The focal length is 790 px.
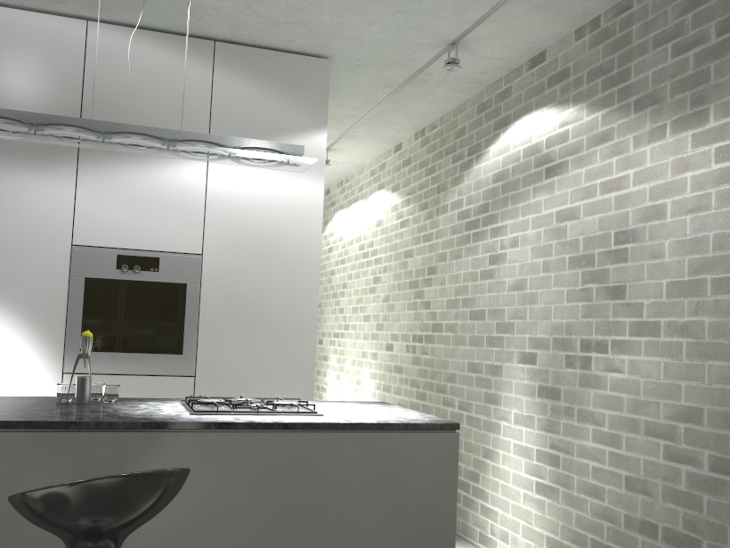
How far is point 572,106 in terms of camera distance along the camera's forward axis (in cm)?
423

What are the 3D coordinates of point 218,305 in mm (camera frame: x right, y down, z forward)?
(-846, 181, 4599)

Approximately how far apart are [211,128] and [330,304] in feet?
14.3

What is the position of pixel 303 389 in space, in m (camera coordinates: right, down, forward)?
(-0.37, 0.69, 4.72)

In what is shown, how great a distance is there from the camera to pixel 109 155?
4.47 m

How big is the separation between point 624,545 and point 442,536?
1.13 m

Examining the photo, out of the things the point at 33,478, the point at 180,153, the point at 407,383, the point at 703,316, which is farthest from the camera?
the point at 407,383

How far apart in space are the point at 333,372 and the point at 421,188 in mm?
2905

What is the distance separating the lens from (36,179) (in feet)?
14.3

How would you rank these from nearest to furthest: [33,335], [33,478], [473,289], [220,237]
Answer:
[33,478]
[33,335]
[220,237]
[473,289]

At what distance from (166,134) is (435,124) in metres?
3.17

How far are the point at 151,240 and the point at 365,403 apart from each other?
1.67 m

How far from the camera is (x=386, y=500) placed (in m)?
2.85

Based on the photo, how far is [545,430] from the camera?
427cm

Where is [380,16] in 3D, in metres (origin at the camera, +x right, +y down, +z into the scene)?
(0.08, -1.38, 4.25)

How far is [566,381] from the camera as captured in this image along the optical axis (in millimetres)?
4098

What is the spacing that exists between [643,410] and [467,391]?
186cm

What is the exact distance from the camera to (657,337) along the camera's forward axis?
342 centimetres

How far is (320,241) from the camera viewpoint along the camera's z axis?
15.7 ft

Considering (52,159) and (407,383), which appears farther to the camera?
(407,383)

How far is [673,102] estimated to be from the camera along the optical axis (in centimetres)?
343

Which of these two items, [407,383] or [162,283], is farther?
[407,383]

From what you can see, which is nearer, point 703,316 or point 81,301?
point 703,316
